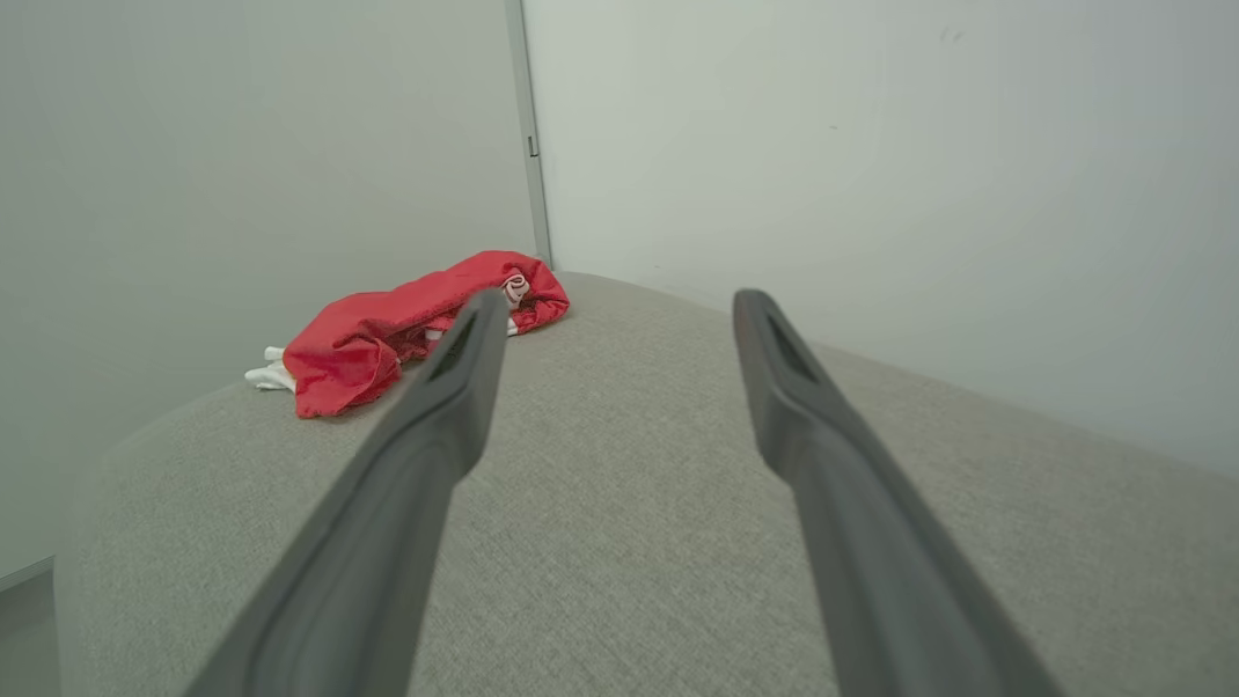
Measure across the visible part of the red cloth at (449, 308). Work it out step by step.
Real size: about 23.5 cm
Opposite edges: (294, 377), (546, 266)
Size in pixels = sqrt((546 - 294)^2 + (377 - 266)^2) = 275 px
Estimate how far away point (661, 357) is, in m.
0.46
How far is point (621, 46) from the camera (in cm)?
80.1
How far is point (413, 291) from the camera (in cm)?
51.0
